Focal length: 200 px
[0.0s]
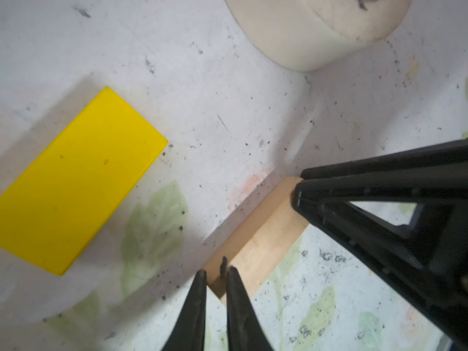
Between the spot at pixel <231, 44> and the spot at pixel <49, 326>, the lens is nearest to the spot at pixel <49, 326>.
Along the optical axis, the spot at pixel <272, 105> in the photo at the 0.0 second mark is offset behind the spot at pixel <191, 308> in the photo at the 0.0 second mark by five centimetres.
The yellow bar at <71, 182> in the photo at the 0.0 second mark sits seven centimetres from the camera.
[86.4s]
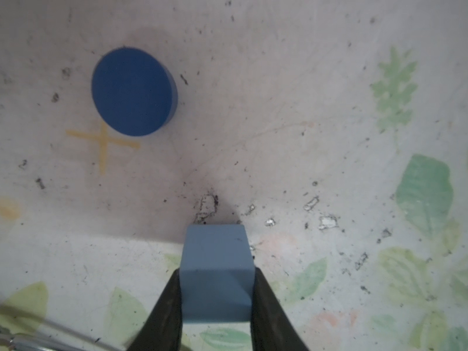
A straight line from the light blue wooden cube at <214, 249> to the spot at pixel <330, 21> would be eleven centimetres long.
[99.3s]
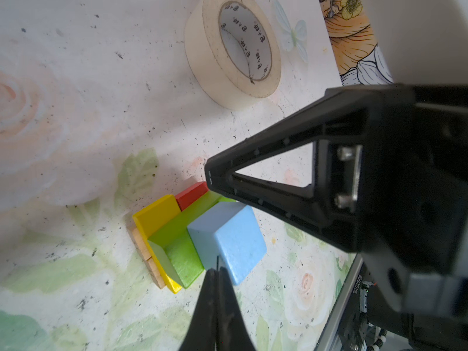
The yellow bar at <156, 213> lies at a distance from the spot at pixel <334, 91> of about thirteen centimetres.
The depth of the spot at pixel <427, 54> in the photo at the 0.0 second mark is twenty-one centimetres.
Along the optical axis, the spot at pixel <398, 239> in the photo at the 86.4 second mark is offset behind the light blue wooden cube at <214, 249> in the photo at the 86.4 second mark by four centimetres.
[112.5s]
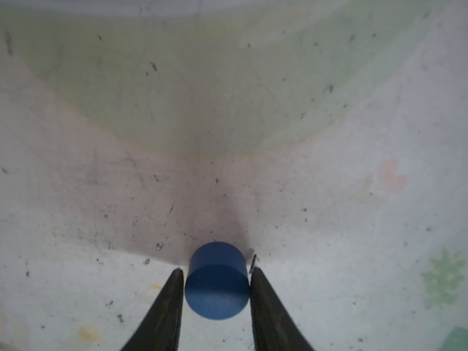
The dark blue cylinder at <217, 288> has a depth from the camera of nine centimetres.
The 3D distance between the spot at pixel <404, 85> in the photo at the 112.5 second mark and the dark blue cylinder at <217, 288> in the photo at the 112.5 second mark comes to eleven centimetres.
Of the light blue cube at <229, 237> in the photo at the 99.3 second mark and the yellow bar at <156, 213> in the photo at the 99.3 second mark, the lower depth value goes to the light blue cube.
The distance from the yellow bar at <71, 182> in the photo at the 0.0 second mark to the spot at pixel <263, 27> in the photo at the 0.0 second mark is eleven centimetres.
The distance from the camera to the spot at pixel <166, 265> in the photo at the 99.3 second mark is twelve centimetres.
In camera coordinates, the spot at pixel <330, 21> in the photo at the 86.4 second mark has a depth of nine centimetres.
